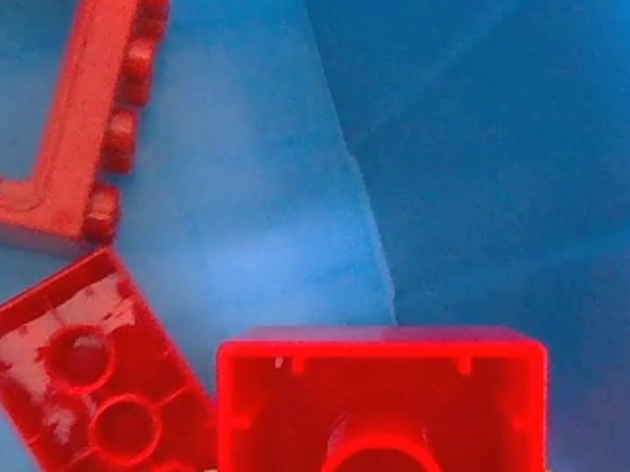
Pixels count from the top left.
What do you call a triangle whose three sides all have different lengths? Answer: A scalene triangle
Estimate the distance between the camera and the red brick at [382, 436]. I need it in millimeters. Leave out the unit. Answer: 72
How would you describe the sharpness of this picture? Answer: Somewhat soft and grainy
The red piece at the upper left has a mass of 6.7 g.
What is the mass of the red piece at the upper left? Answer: The red piece at the upper left has a mass of 6.7 g.
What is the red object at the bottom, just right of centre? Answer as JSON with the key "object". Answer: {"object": "toy brick"}
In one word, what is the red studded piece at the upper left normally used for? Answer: Building
